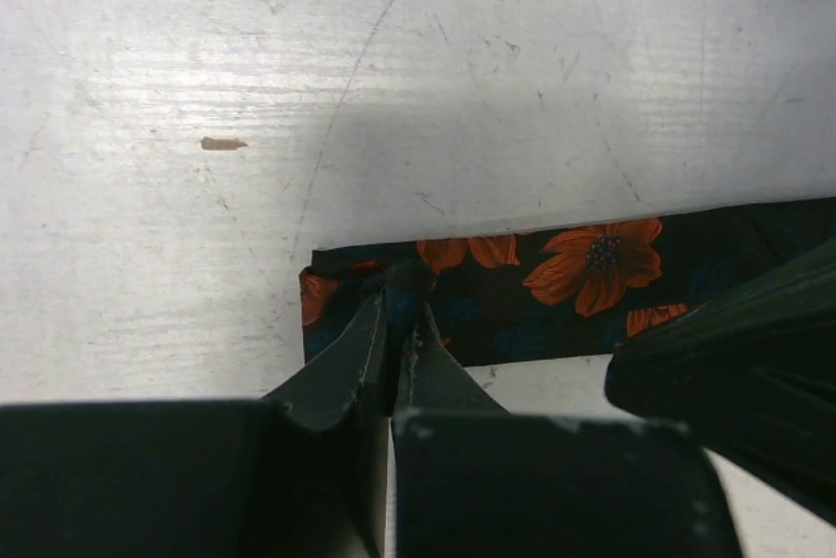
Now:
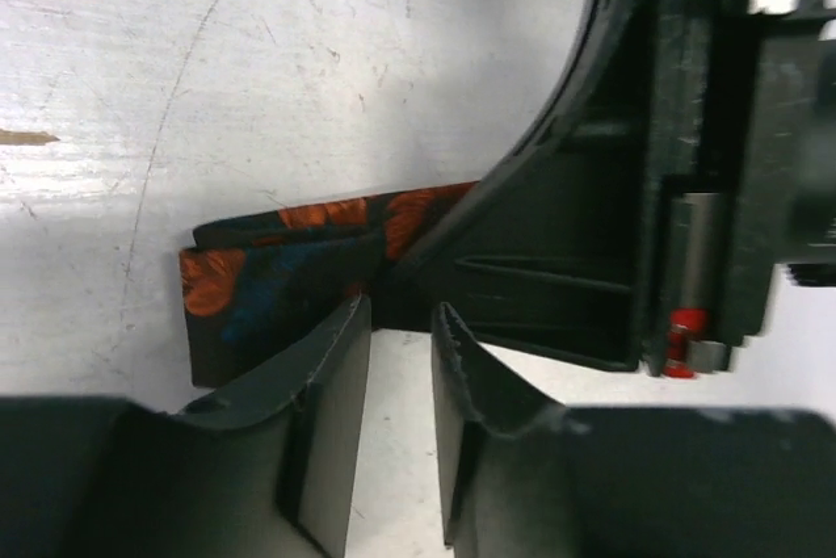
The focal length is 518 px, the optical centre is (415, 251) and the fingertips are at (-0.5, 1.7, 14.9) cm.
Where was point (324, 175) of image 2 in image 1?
[486, 179]
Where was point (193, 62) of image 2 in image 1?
[362, 68]
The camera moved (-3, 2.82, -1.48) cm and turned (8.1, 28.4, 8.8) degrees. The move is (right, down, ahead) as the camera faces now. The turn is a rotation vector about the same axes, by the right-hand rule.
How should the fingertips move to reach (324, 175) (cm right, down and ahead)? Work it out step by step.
In image 1: (486, 179)
Lens distortion: small
Without the rotation = (486, 179) rotated by (-8.1, -28.4, -8.8) degrees = (215, 262)
Shift in x = 215 - 324 = -109 px
Pixels from centre = 215 - 415 = -200 px
Depth = (focal length * move right - pixels from centre * move ahead) / shift = (518 * (-3) - (-200) * (-1.48)) / (-109) = (-1554 - 296) / (-109) = -1850 / (-109) = 17.0 cm
Right of the camera = (x - centre x) * depth / focal length = (324 - 415) * 17.0 / 518 = -3.0 cm
Down from the camera = (y - centre y) * depth / focal length = (175 - 251) * 17.0 / 518 = -2.5 cm
Offset = (right, down, depth) - fingertips = (-3.0, -2.5, 17.0) - (-0.5, 1.7, 14.9) = (-2.5, -4.2, 2.1) cm
Would the fingertips close on that exact spot? no
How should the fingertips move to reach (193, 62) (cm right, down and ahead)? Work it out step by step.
In image 1: (362, 68)
Lens distortion: small
Without the rotation = (362, 68) rotated by (-8.1, -28.4, -8.8) degrees = (43, 153)
Shift in x = 43 - 193 = -150 px
Pixels from centre = 43 - 415 = -372 px
Depth = (focal length * move right - pixels from centre * move ahead) / shift = (518 * (-3) - (-372) * (-1.48)) / (-150) = (-1554 - 550.56) / (-150) = -2104.56 / (-150) = 14.0 cm
Right of the camera = (x - centre x) * depth / focal length = (193 - 415) * 14.0 / 518 = -6.0 cm
Down from the camera = (y - centre y) * depth / focal length = (62 - 251) * 14.0 / 518 = -5.1 cm
Offset = (right, down, depth) - fingertips = (-6.0, -5.1, 14.0) - (-0.5, 1.7, 14.9) = (-5.5, -6.8, -0.9) cm
Would the fingertips close on that exact spot? no
